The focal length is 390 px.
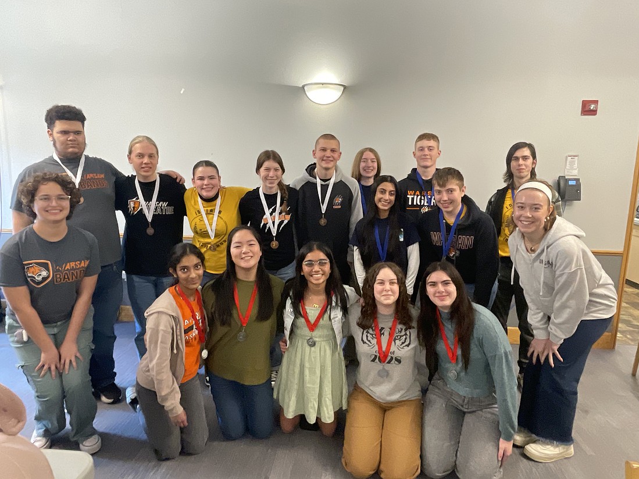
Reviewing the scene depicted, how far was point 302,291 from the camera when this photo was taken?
2.19 m

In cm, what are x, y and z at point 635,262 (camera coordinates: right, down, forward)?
(437, 32, 545)

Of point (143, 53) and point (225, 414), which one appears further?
point (143, 53)

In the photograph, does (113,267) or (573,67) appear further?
(573,67)

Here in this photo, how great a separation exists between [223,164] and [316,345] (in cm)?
230

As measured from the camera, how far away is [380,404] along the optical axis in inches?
83.3

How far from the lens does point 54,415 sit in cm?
211

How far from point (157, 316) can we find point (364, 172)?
1.93 meters

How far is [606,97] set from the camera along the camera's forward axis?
11.0 feet

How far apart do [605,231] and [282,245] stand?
9.58ft

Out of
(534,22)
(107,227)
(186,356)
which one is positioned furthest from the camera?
(534,22)

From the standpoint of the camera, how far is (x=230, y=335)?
2211 millimetres

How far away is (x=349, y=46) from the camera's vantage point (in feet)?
11.3

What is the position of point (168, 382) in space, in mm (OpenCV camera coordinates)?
(-749, 710, 1957)

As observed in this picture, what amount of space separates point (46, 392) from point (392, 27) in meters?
3.56

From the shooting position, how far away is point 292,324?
2.20 m

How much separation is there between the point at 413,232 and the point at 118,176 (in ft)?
6.61

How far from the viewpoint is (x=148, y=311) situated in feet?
6.52

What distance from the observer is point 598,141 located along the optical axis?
11.2 ft

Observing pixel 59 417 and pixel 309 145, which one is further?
pixel 309 145

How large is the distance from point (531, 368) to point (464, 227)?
0.88 meters

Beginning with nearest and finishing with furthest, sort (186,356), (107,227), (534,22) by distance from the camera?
(186,356) → (107,227) → (534,22)

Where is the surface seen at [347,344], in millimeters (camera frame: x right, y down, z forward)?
(201, 741, 2787)
